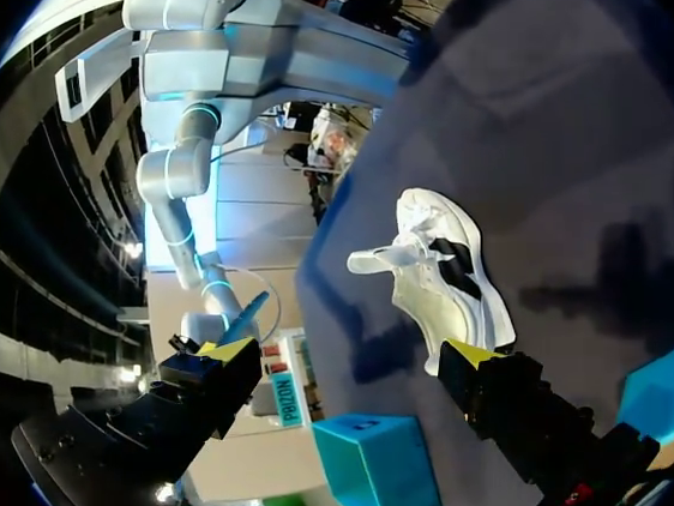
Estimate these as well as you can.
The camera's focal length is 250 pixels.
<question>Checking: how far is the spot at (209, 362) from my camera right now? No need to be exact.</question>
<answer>7 cm</answer>
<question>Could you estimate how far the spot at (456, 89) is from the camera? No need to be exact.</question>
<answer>32 cm</answer>
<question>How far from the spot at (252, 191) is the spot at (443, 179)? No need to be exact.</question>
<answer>261 cm</answer>
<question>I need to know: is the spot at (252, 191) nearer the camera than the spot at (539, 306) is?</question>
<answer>no</answer>
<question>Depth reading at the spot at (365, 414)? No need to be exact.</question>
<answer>62 cm</answer>
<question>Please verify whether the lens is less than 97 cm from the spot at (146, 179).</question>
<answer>yes</answer>
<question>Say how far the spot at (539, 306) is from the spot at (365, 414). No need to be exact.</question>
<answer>58 cm</answer>
